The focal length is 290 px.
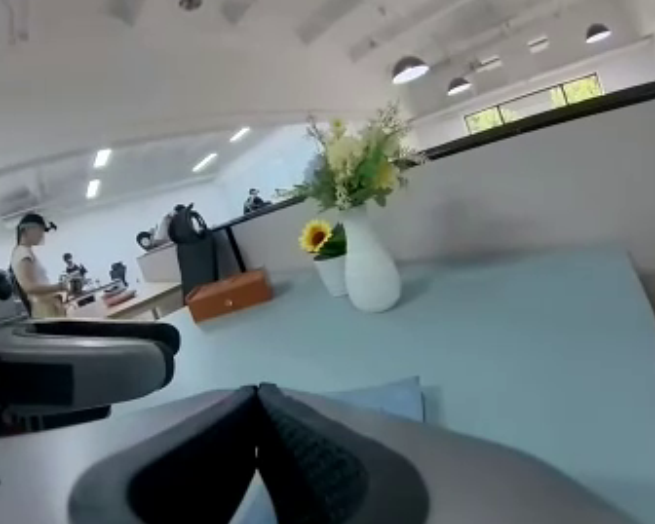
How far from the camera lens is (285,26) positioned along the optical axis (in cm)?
345.9

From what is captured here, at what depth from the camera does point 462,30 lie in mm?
4035

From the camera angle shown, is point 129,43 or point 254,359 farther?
point 129,43

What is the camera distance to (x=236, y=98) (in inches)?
122.93

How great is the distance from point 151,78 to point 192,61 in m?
0.600

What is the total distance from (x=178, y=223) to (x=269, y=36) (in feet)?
12.379

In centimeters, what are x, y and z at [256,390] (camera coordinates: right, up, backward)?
(-2.5, -4.8, -10.3)

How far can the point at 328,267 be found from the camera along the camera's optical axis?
2.206 feet

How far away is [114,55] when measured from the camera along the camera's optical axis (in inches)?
80.28

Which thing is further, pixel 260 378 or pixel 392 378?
pixel 260 378

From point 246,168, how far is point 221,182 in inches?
21.88

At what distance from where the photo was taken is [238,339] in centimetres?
60.4

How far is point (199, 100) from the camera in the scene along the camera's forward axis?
2774 millimetres

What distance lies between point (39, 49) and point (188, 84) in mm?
1596

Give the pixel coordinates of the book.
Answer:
(375,404)

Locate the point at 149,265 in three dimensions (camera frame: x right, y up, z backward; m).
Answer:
(-1.383, -0.047, -2.023)

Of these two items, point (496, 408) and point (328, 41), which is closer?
point (496, 408)

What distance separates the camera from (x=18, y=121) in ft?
4.753
